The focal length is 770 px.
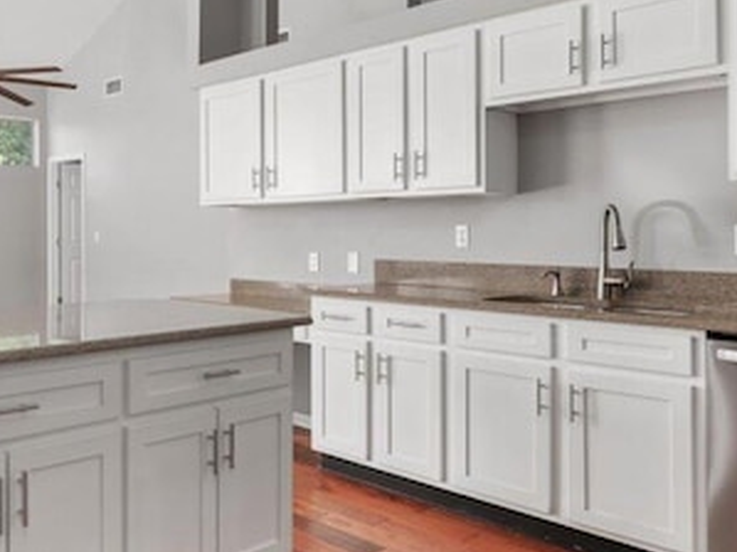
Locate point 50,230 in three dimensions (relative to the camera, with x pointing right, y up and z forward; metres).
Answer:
(-3.70, 0.52, 8.44)

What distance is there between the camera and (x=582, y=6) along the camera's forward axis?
3277 mm

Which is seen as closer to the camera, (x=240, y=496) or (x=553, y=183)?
(x=240, y=496)

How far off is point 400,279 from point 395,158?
0.75 metres

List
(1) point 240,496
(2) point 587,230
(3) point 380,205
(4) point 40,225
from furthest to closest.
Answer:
(4) point 40,225, (3) point 380,205, (2) point 587,230, (1) point 240,496

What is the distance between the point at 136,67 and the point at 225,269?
2.36m

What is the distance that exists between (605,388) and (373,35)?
201cm

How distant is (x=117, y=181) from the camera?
6983mm

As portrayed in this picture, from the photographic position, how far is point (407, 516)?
139 inches

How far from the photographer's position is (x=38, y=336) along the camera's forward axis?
80.0 inches

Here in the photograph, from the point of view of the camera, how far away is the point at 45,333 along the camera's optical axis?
82.1 inches

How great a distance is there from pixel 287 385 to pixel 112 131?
5196 millimetres

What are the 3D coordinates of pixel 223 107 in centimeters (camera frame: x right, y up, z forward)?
(-92, 106, 471)

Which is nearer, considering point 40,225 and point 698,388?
point 698,388

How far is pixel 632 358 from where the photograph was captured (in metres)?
3.03

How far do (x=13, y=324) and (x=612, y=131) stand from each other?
264 centimetres

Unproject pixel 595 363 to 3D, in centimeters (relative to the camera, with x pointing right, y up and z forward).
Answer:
(80, -31, 312)

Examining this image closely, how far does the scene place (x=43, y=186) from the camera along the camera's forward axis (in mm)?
8380

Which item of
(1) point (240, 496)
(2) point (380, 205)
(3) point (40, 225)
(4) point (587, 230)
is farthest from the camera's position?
(3) point (40, 225)

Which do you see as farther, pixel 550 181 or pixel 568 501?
pixel 550 181

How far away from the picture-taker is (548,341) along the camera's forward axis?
10.5 ft

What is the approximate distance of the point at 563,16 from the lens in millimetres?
3315

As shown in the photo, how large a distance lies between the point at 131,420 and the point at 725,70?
2.37 m
